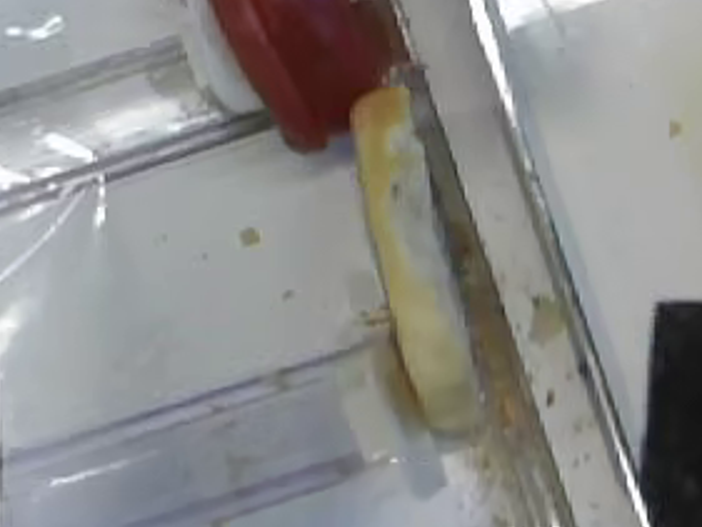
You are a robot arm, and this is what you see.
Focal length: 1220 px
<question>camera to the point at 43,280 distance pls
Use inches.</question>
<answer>14 in</answer>
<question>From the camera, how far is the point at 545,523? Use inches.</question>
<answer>14 in</answer>
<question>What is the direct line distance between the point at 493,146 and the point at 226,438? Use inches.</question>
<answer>4 in</answer>
